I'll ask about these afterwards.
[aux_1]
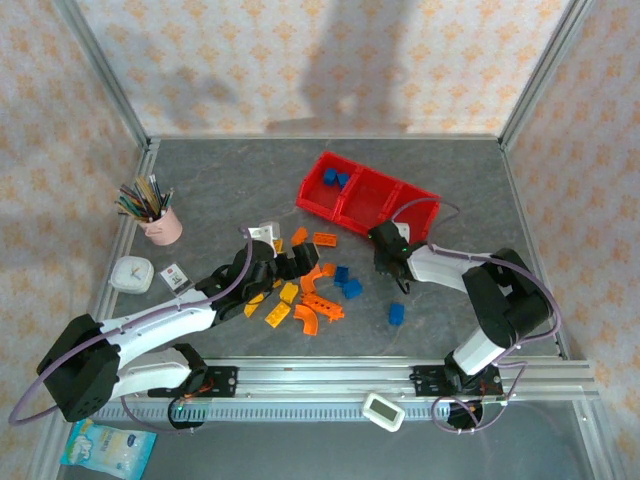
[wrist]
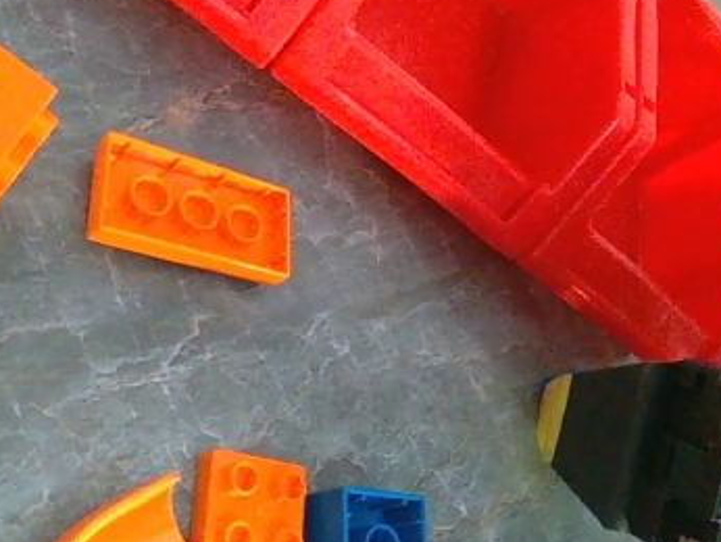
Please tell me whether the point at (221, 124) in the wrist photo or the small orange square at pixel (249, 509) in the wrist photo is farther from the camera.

The point at (221, 124) in the wrist photo sits farther back.

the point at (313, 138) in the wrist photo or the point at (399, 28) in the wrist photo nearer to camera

The point at (313, 138) in the wrist photo is closest.

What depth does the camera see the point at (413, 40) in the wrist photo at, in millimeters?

I'd estimate 367 millimeters.

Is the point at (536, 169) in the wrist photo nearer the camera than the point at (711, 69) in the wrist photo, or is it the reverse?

Going with the point at (536, 169) in the wrist photo.

